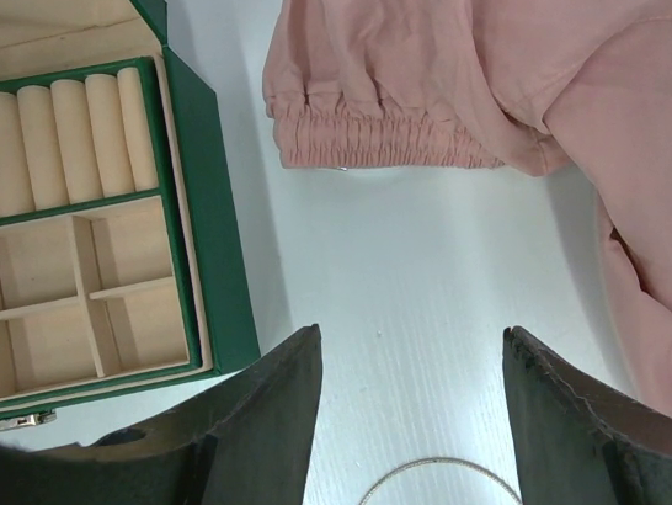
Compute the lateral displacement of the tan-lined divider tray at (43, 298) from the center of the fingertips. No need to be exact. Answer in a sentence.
The sideways correction needed to align the end effector with the tan-lined divider tray is 19 cm left.

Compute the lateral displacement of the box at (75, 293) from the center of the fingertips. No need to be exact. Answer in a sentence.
The sideways correction needed to align the end effector with the box is 17 cm left.

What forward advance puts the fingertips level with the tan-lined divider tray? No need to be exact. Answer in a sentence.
The forward distance from the fingertips along the gripper's pointing direction to the tan-lined divider tray is 8 cm.

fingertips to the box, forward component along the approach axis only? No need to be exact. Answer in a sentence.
The approach-axis offset between the TCP and the box is 8 cm.

